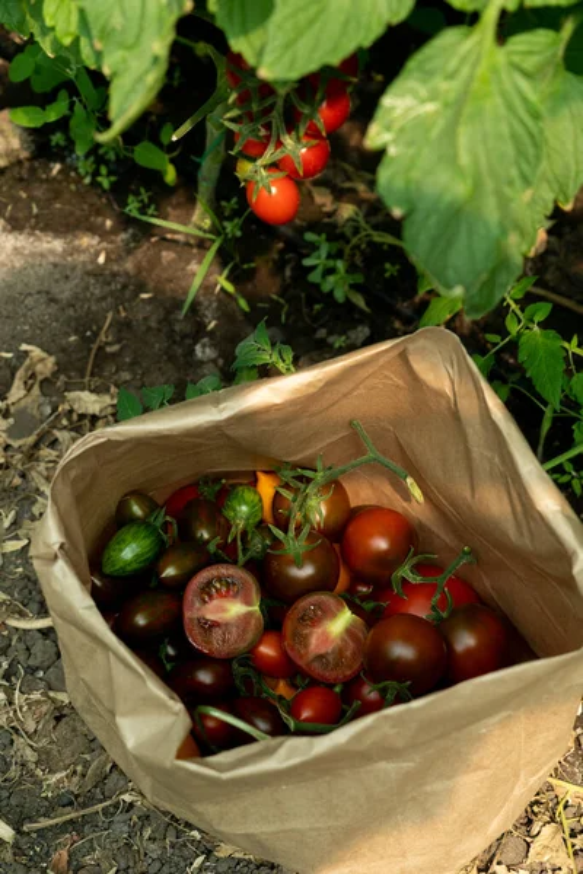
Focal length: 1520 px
I'm about to grab the dark purple tomato at pixel x=474, y=641. How wide is it?
=> ~0.041 meters
What's the range from the camera to the dark purple tomato at pixel x=474, y=641?
=> ~0.818 meters
